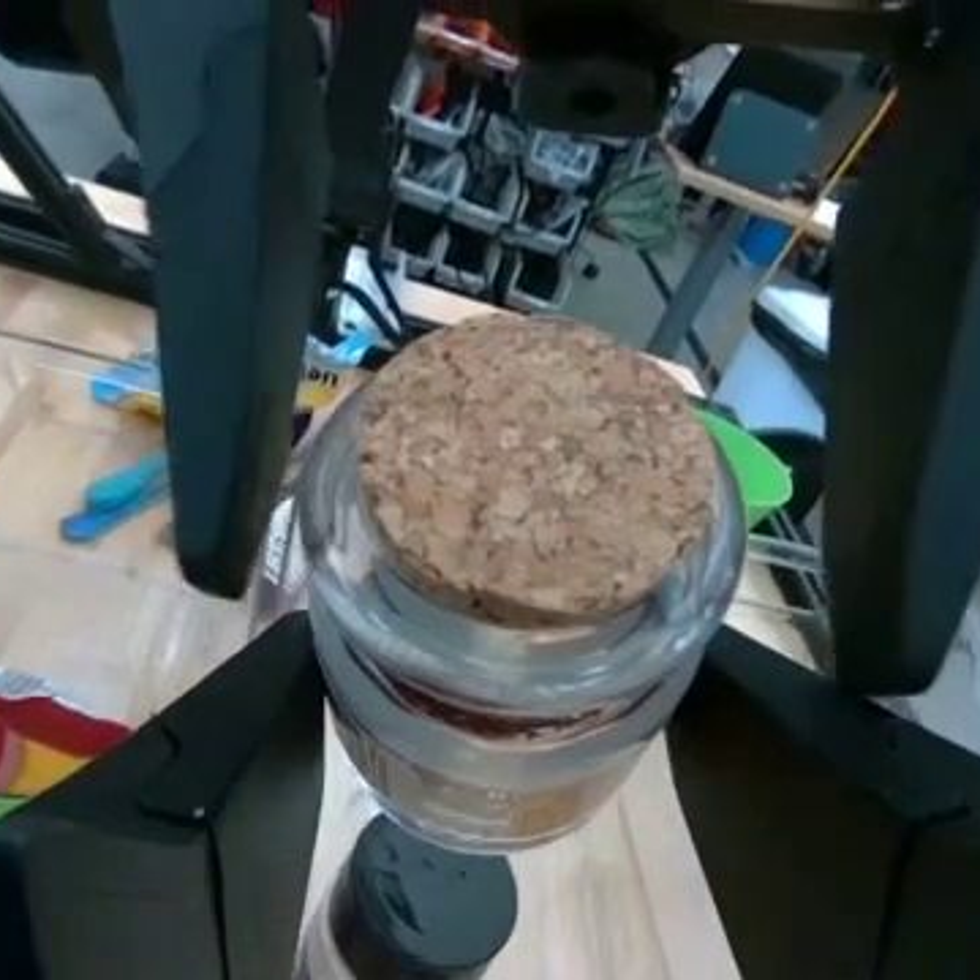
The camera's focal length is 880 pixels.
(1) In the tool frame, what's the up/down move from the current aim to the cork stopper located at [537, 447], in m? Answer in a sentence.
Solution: In the end effector frame, the vertical misalignment between the approach axis and the cork stopper located at [537, 447] is 0.033 m up.
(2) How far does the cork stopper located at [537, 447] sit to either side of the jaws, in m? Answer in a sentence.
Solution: The sideways correction needed to align the end effector with the cork stopper located at [537, 447] is 0.001 m to the right.
